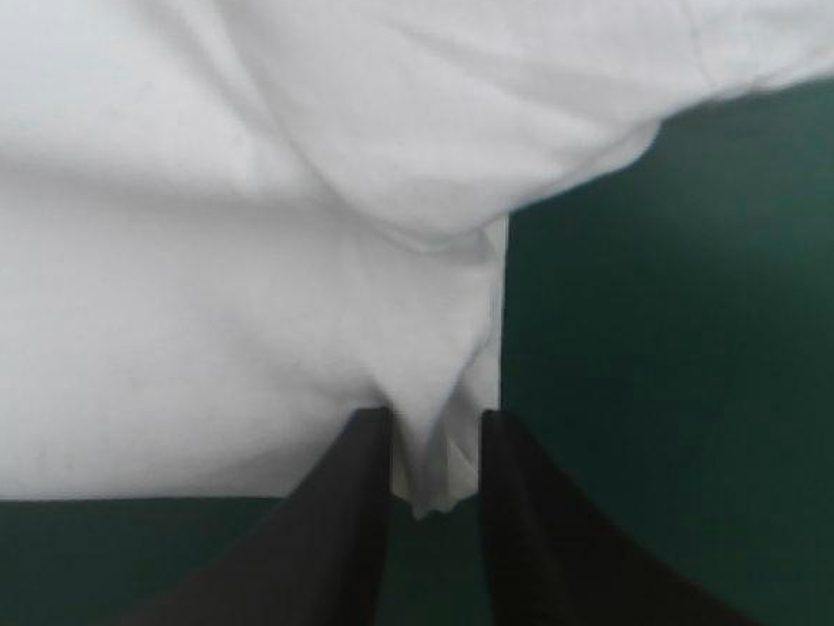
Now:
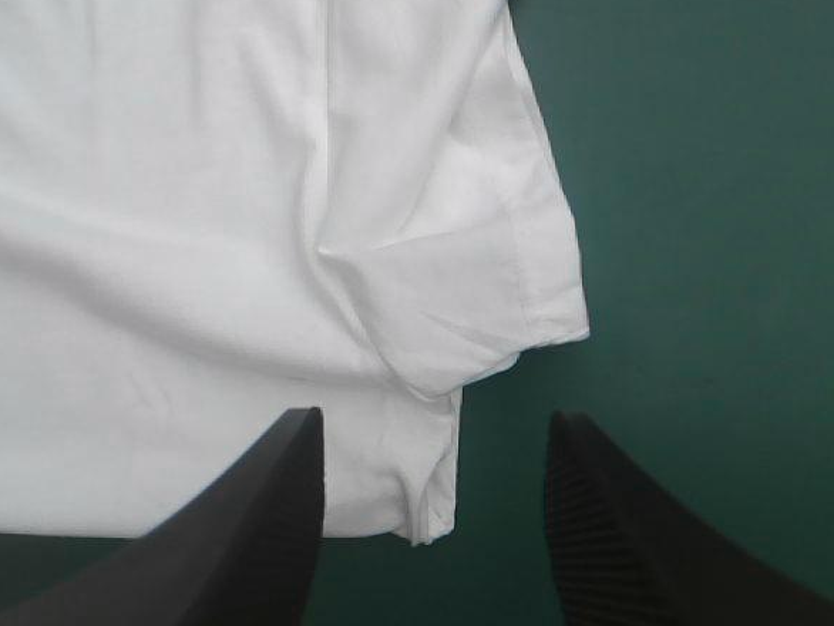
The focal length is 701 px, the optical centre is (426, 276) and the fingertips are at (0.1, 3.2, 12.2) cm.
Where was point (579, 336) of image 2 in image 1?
out of view
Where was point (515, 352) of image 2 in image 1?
[652, 120]
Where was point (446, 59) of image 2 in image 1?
out of view
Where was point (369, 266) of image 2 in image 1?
out of view
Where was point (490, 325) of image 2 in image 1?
[582, 45]
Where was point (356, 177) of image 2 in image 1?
out of view
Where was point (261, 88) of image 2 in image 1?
out of view
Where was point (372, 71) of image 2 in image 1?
out of view
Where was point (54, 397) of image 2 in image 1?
out of view
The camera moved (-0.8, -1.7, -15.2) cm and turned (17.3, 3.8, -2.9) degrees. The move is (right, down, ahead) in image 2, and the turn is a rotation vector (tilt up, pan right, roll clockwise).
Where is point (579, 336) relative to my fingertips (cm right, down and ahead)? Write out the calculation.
Same point in image 1: out of view, so can't triangulate
Depth by eye ≈ 24.8 cm
Right of the camera = (x − centre x) × depth / focal length = (579 − 426) × 24.8 / 701 = 5.4 cm
Down from the camera = (y − centre y) × depth / focal length = (336 − 276) × 24.8 / 701 = 2.1 cm
From the fingertips = (right, down, depth) − fingertips = (5.4, 2.1, 24.8) − (0.1, 3.2, 12.2) = (5.3, -1.1, 12.6) cm
Between the fingers? no
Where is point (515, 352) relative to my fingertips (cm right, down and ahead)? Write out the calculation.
Same point in image 1: (652, 120)
Lens distortion: small
Without the rotation = (652, 120) rotated by (-17.3, -3.8, 2.9) degrees = (600, 345)
Parallax in x = 600 − 515 = 85 px
Pixels from centre = 600 − 426 = 174 px
Depth = (focal length × move right − pixels from centre × move ahead) / parallax = (701 × (-0.8) − 174 × (-15.2)) / 85 = (-560.8 − (-2644.8)) / 85 = 2084 / 85 = 24.5 cm
Right of the camera = (x − centre x) × depth / focal length = (515 − 426) × 24.5 / 701 = 3.1 cm
Down from the camera = (y − centre y) × depth / focal length = (352 − 276) × 24.5 / 701 = 2.7 cm
From the fingertips = (right, down, depth) − fingertips = (3.1, 2.7, 24.5) − (0.1, 3.2, 12.2) = (3.0, -0.5, 12.3) cm
Between the fingers? no
